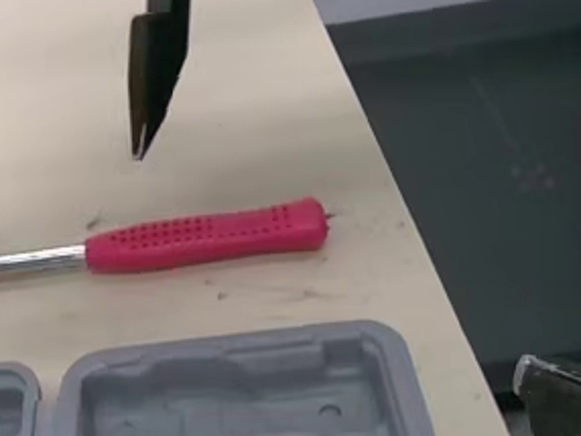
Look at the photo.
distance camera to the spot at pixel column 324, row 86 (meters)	0.436
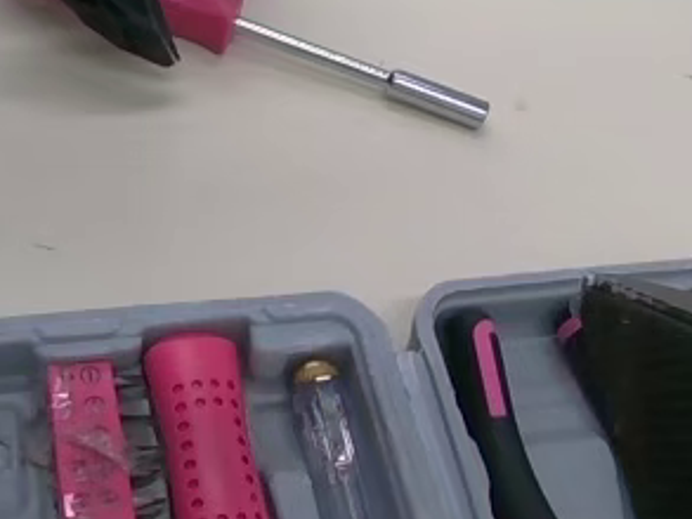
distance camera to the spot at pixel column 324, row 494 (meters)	0.220
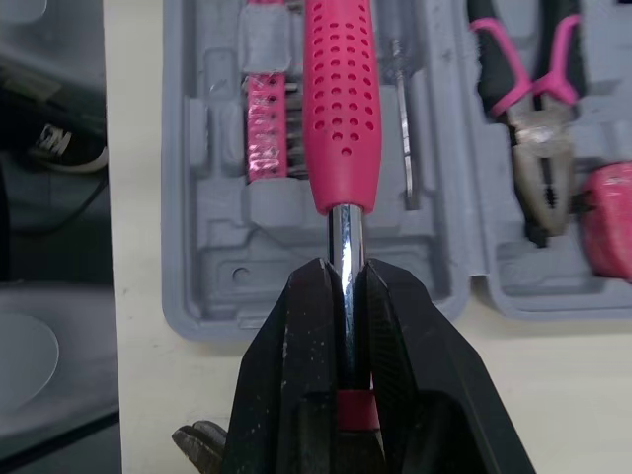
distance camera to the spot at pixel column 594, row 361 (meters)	0.164
